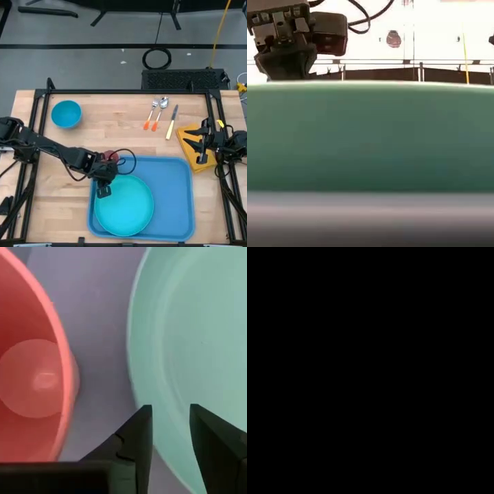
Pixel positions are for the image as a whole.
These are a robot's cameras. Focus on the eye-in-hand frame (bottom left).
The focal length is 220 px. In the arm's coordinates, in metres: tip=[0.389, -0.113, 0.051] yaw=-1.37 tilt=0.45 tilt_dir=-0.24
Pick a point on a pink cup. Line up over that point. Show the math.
Pink cup: pixel (9, 370)
Where the gripper would land: (149, 404)
Gap right in the image: about -0.092 m
Gap up in the image: about 0.023 m
Image right, in the arm's axes = (cos(yaw), sin(yaw)) = (cos(-1.37), sin(-1.37)) = (0.199, -0.980)
Image up, in the arm's axes = (-sin(yaw), cos(yaw)) = (0.980, 0.199)
Move = gap right * image right + gap up * image up = -0.092 * (0.199, -0.980) + 0.023 * (0.980, 0.199) = (0.004, 0.095) m
New position = tip + move = (0.389, -0.113) + (0.004, 0.095) = (0.393, -0.018) m
Distance to move = sqrt(0.004^2 + 0.095^2) = 0.095 m
Lined up to begin with (within 0.02 m)? 0.095 >= 0.02, so no
